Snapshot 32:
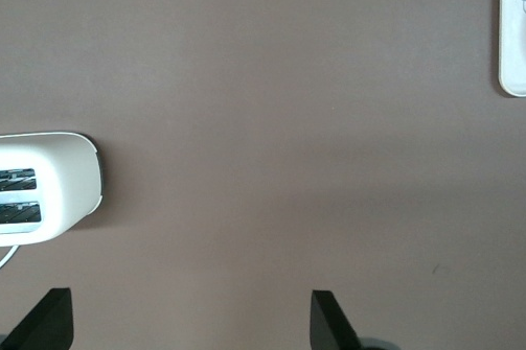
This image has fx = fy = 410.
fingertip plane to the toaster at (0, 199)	35.1 centimetres.
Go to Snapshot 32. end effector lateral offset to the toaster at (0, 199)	Left: 26.7 centimetres.
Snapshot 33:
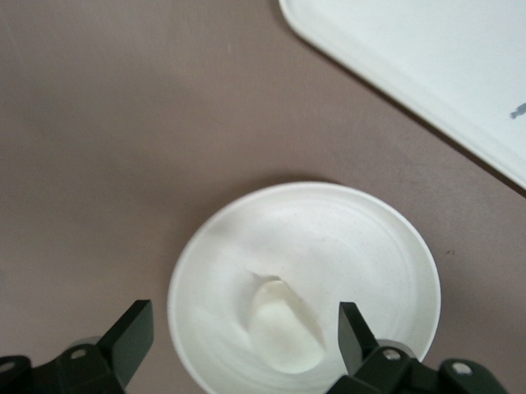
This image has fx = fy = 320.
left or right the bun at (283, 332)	Right.
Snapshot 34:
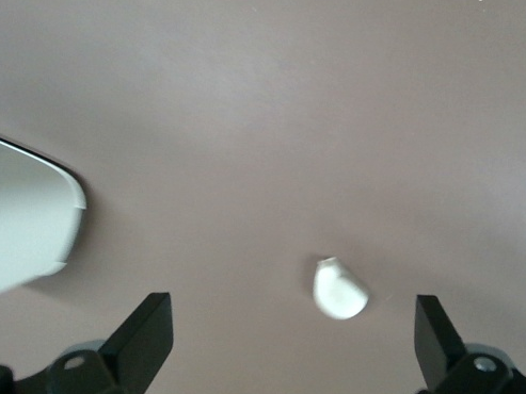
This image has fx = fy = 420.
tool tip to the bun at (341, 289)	29.3 centimetres.
